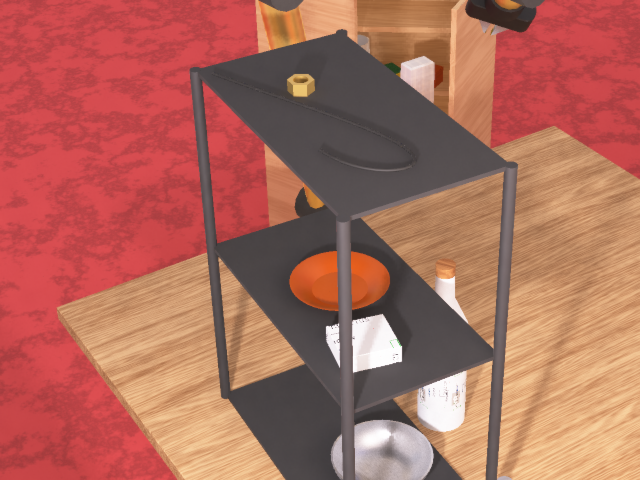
I need to know: is pixel [444, 200] nearer the camera than the box seen at [368, 343] is?
Answer: Nope
How far from the camera would you say the nut seen at [300, 85] is? Answer in a sentence.
Answer: It's about 172cm away.
Between pixel [418, 175] and pixel [398, 466], which is nearer the lens? Answer in a sentence.
Answer: Pretty sure it's pixel [418, 175].
What depth does the camera see the plate seen at [322, 280] at? Tell me briefly.
Answer: Maybe 189cm.
Relative to the camera, is pixel [425, 269] farther off than pixel [221, 458]?
Answer: Yep
Length of the straight line joining the plate seen at [322, 280] and the box seen at [368, 343]? Tell me briefly.
Answer: approx 19cm
Estimate depth: pixel [297, 159]. Tell me briefly.
Answer: 160cm or so.
What's the straight distance from the nut seen at [300, 85] over to pixel [297, 159]? Tell me briefly.
Answer: Roughly 16cm in a straight line.
